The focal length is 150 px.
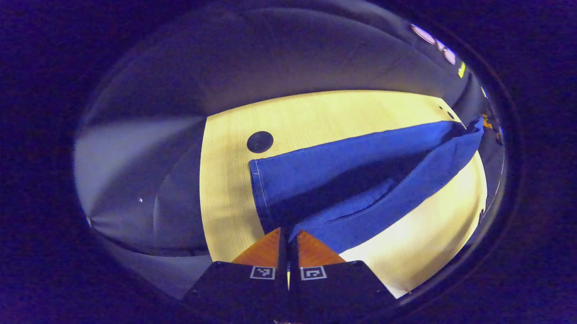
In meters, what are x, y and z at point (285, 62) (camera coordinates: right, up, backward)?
(-0.006, 0.181, -0.173)

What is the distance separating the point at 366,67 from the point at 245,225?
39.6 cm

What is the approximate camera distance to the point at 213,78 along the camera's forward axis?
0.165 m

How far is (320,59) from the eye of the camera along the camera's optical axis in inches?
6.82

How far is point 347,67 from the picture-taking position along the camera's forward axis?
198mm

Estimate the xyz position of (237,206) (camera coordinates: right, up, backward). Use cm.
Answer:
(-8.2, -7.6, -21.1)

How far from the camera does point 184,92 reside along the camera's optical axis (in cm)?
16.5

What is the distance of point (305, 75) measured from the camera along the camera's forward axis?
222 mm

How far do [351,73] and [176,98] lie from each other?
1.110 feet

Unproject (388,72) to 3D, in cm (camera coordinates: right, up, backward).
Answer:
(22.6, 23.8, -20.0)

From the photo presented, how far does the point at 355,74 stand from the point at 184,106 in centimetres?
35.5

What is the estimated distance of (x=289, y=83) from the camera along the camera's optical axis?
24.1 centimetres

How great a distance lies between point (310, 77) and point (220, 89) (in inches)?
6.68

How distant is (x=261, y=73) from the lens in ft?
0.620

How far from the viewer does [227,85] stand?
0.196m

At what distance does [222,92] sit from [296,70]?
13.9 centimetres

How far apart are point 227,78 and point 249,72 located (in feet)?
0.119

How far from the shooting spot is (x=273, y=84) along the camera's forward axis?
0.233m
